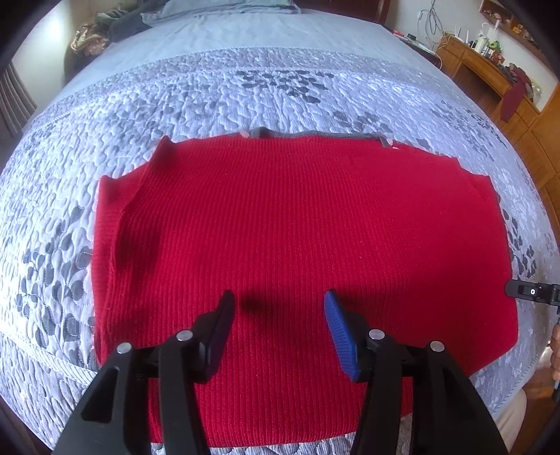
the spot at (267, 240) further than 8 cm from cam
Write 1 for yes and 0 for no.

1

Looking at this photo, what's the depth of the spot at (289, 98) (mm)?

about 275 mm

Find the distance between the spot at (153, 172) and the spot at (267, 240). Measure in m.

about 0.123 m

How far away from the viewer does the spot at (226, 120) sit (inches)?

about 9.6 in

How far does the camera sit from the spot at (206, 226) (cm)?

about 15.0 cm

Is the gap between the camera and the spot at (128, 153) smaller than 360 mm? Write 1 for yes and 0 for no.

1

